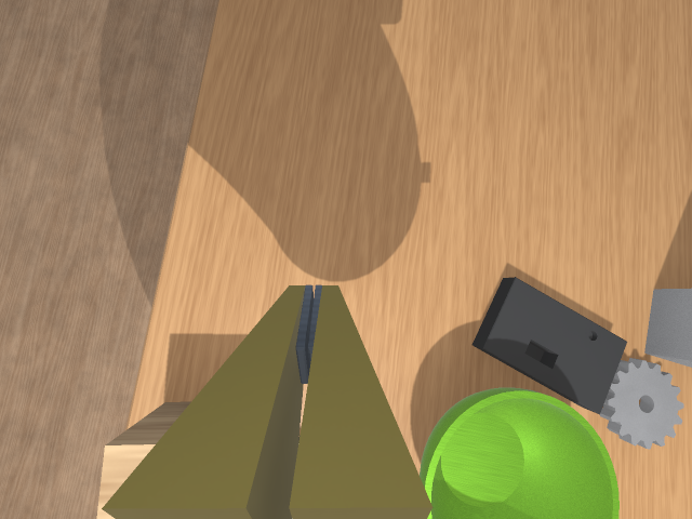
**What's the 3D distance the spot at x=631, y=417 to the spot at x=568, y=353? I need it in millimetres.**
64 millimeters

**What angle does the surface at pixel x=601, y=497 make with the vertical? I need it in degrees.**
7°

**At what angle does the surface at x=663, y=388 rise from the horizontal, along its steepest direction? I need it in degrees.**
0°

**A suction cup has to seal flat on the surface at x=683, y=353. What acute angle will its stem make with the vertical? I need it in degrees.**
89°

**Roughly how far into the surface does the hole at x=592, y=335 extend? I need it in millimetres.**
3 millimeters

